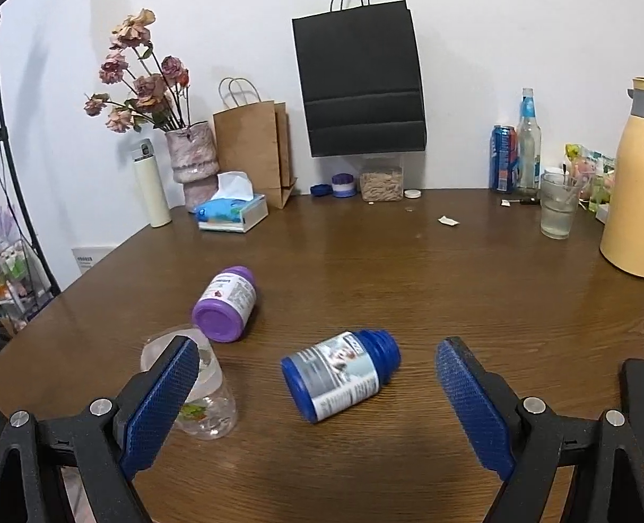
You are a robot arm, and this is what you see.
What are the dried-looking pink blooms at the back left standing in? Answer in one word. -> Vase
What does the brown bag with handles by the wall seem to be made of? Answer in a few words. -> Brown paper
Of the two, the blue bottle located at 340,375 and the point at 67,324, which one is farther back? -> point at 67,324
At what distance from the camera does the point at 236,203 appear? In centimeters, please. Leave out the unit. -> 66.7
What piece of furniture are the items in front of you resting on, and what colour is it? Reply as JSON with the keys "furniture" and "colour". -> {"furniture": "table", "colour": "brown"}
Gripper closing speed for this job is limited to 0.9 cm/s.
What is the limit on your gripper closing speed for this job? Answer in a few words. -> 0.9 cm/s
